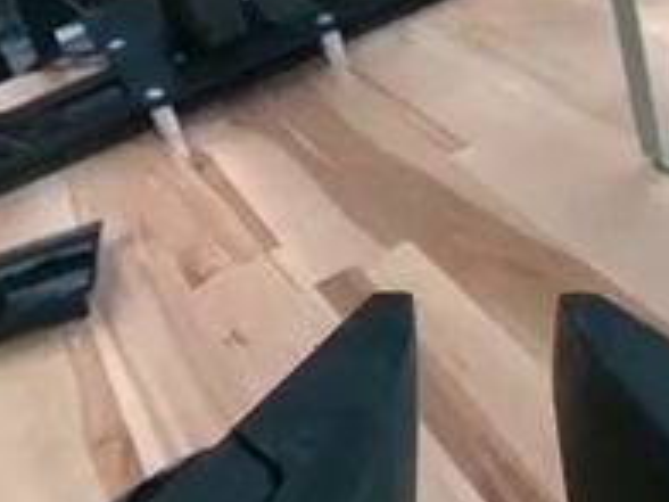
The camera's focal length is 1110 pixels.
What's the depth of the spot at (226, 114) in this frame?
About 62.6 centimetres.

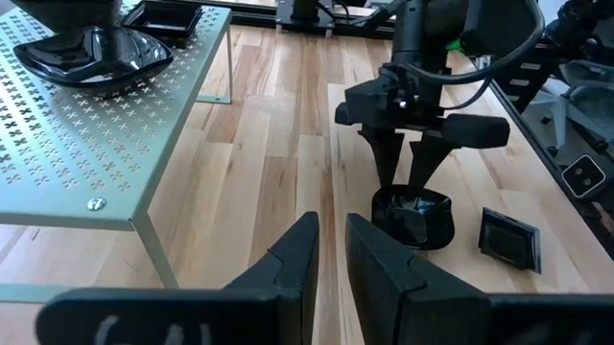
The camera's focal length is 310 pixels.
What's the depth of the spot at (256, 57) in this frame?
About 58.6 centimetres.

